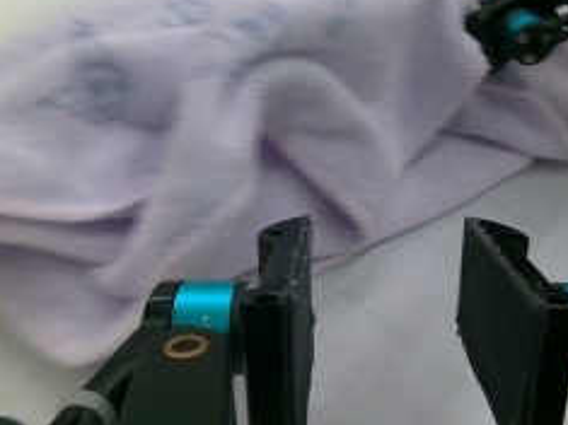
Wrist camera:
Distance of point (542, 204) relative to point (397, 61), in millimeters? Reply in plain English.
From point (397, 61) to point (542, 204) it is 90 millimeters.
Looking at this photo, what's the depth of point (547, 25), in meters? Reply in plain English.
Point (547, 25) appears at a camera distance of 0.173 meters.
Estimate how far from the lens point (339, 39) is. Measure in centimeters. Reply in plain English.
The z-distance from the camera to point (339, 39) is 16.5 centimeters.
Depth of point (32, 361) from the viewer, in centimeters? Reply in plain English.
Point (32, 361) lies at roughly 16.3 centimeters from the camera.
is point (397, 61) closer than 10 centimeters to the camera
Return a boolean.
False
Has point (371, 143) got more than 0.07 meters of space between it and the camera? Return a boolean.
True
